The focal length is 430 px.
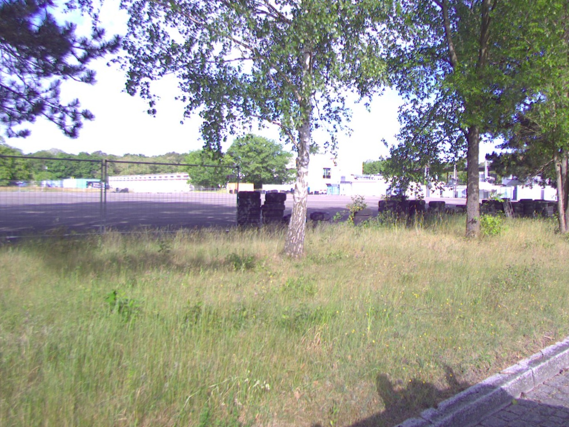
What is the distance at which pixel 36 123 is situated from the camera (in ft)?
29.5

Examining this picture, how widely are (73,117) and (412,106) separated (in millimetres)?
8358

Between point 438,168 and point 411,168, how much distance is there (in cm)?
203

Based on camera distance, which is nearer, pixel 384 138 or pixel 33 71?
pixel 33 71

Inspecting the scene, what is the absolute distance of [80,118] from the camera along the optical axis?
8.81 meters

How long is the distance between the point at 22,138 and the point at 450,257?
26.7 feet

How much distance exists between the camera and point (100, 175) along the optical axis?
37.0 ft

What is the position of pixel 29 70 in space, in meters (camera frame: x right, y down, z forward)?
(-4.10, -2.24, 7.30)

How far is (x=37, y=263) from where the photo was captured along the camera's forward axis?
597 centimetres

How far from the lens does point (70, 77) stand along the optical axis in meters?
7.21

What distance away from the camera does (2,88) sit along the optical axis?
25.8 ft

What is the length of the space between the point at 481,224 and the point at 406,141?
340cm

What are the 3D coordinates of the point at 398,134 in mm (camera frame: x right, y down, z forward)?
(3714, -2481, 13472)

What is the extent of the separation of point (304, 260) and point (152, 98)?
4107 millimetres

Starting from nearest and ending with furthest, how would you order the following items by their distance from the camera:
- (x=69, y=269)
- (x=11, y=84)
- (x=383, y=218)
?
(x=69, y=269), (x=11, y=84), (x=383, y=218)

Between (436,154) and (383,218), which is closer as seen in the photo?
(436,154)

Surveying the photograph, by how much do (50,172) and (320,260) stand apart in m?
7.30

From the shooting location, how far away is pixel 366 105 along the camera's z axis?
38.4ft

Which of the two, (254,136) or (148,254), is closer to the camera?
(148,254)

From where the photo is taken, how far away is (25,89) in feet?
25.3

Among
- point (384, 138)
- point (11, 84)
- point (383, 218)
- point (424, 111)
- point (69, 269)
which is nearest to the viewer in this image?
point (69, 269)

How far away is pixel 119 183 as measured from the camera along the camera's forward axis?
11.5m

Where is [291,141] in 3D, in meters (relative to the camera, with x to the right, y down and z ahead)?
(0.15, -1.43, 8.75)
